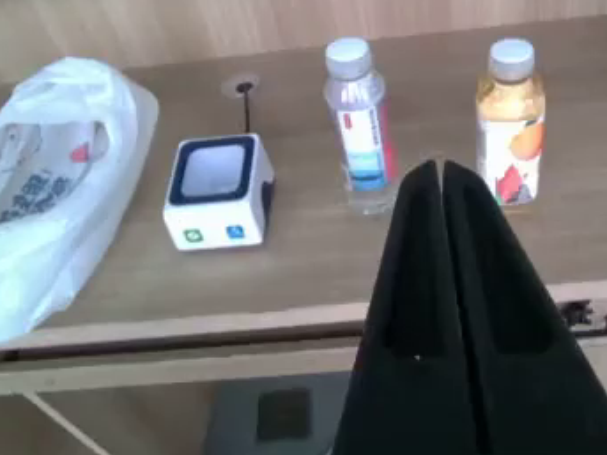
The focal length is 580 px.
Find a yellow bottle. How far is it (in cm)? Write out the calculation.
Pixel: (512, 124)
Opposite edges: (476, 121), (544, 121)
Span in pixels = 544 − 476 = 68 px
Real span ≈ 6.4 cm
Depth = focal length × real span ÷ span in pixels = 580 × 6.4 ÷ 68 = 54.6 cm
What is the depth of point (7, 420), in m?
1.06
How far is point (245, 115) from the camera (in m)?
0.79
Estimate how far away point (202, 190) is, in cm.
61.7
